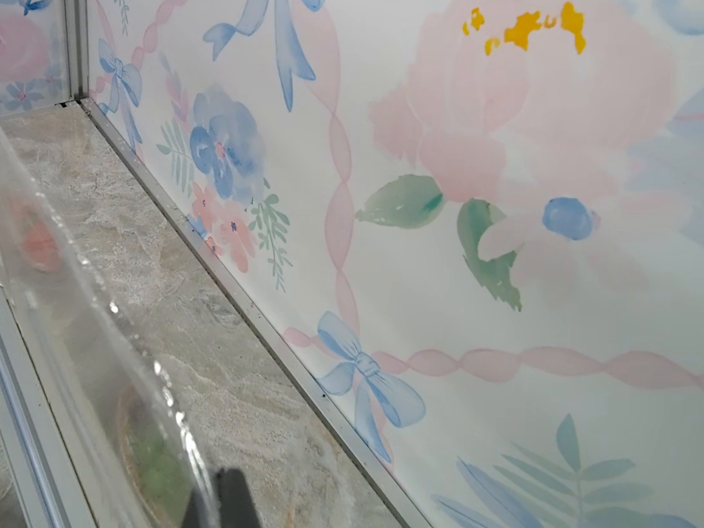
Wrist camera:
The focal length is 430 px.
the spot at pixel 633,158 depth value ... 31.6 centimeters
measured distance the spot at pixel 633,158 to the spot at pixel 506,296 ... 12.4 centimeters
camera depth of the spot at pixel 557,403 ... 40.5 centimeters
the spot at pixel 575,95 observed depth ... 31.8 centimeters
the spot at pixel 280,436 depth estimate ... 50.2 centimeters
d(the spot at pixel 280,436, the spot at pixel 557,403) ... 27.0 centimeters
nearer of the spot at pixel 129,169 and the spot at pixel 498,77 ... the spot at pixel 498,77
